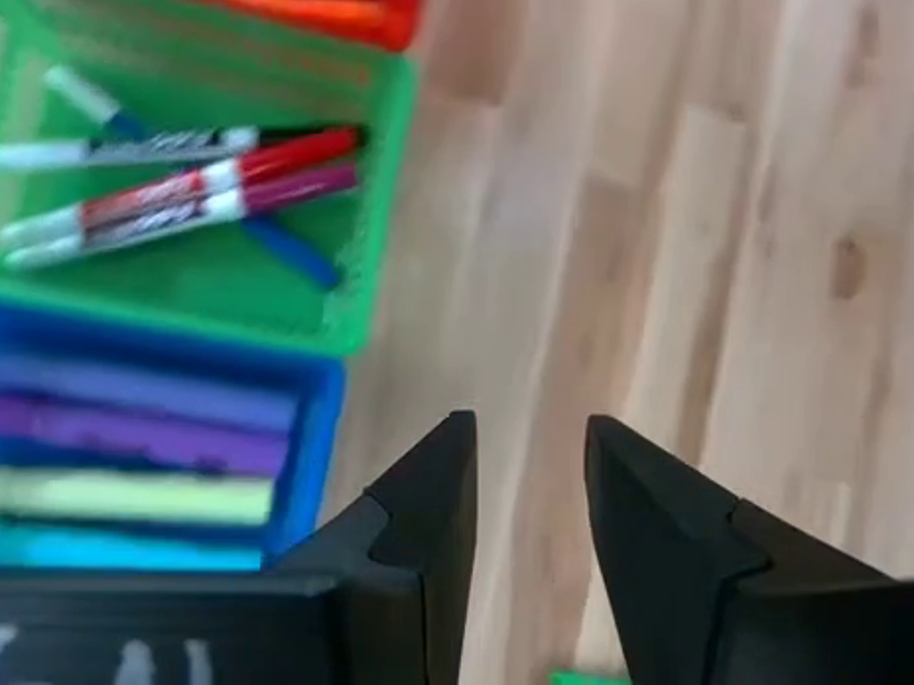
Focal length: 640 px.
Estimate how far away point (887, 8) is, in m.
0.345
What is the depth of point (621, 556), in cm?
8.8
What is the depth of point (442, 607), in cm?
6.7
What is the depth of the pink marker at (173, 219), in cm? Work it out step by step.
True size ≈ 13.5 cm
Edges: (7, 261), (357, 175)
Apparent size = √((357 − 7)² + (261 − 175)²) = 360 px
Distance from the camera = focal length × true size ÷ apparent size = 640 × 13.5 ÷ 360 = 24.0 cm
